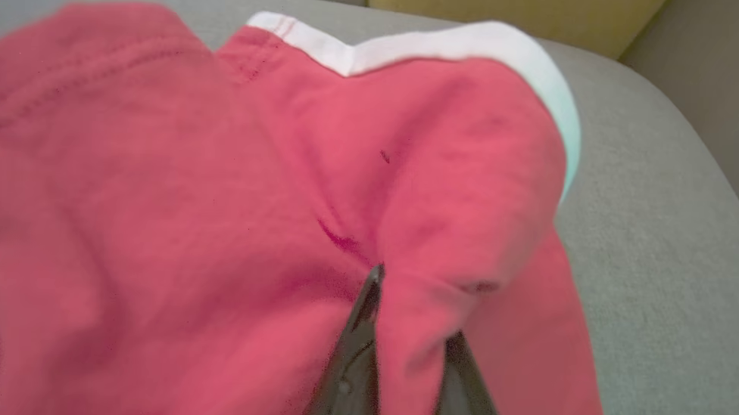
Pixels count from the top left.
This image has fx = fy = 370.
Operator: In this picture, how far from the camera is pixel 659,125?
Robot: The camera sees pixel 659,125 at a depth of 0.28 m.
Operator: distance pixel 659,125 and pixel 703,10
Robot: distance from pixel 659,125 to pixel 703,10 is roughly 0.19 m
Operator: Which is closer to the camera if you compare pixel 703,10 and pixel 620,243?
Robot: Looking at pixel 703,10 and pixel 620,243, the camera sits closer to pixel 620,243.
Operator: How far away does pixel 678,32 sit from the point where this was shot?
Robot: Relative to the camera, pixel 678,32 sits at a depth of 0.38 m.
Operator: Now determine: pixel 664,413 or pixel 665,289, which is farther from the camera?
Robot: Looking at pixel 664,413 and pixel 665,289, the one further back is pixel 665,289.
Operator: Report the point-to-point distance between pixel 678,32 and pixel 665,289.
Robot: The 3D distance between pixel 678,32 and pixel 665,289 comes to 0.35 m.
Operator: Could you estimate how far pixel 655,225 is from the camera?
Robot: Pixel 655,225 lies at roughly 0.21 m from the camera.
